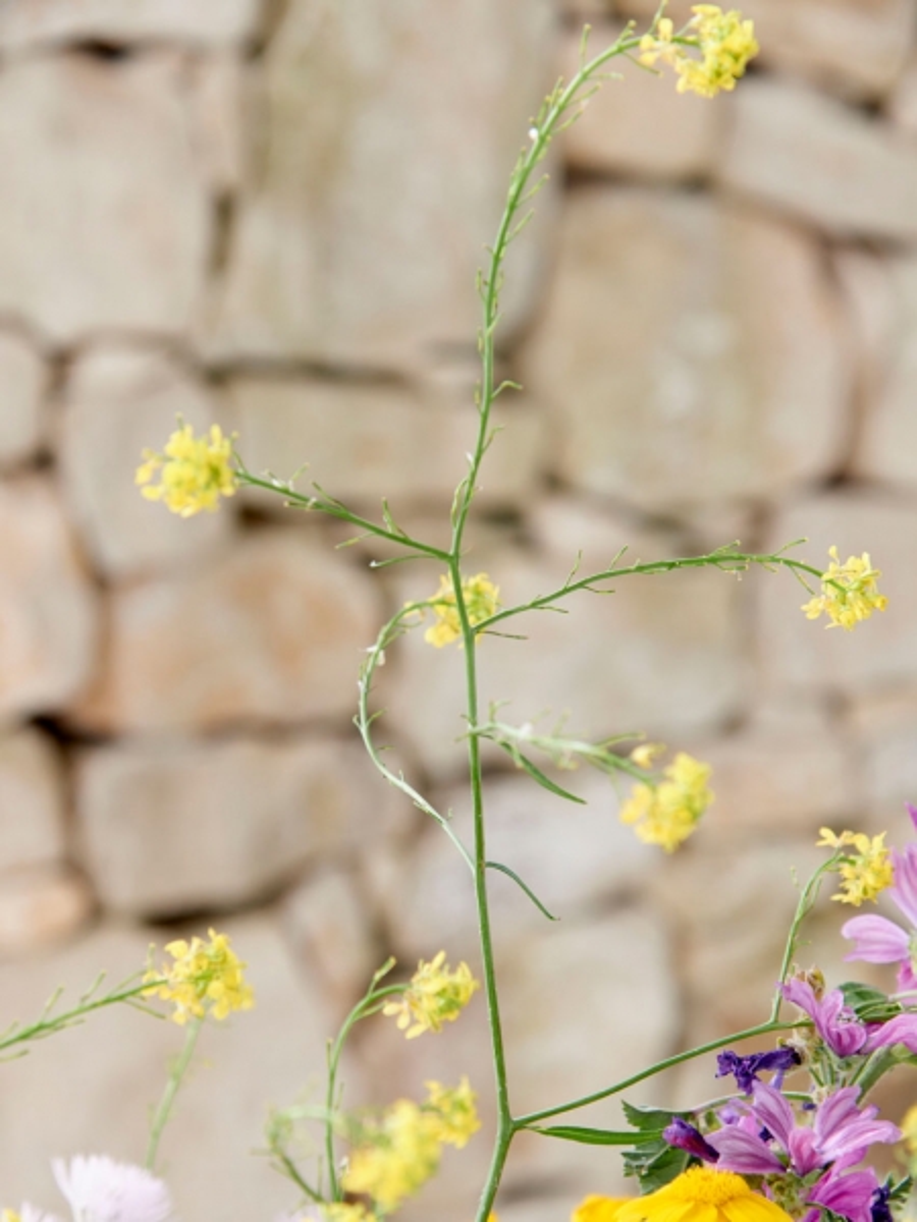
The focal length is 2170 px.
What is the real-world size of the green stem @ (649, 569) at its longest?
9.6 centimeters.
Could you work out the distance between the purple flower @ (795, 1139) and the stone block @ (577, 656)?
118.1 centimeters.
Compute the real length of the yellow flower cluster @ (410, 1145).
4.2 centimeters.
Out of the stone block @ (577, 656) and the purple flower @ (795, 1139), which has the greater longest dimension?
The stone block.
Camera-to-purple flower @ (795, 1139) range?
54.6 centimeters.
